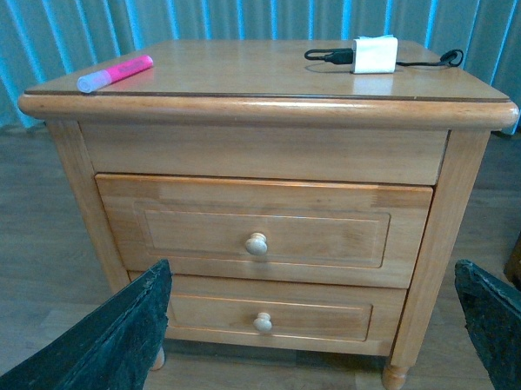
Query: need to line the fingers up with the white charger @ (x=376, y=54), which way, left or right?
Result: Right.
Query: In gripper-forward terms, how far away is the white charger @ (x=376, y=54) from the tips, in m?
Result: 0.325 meters.
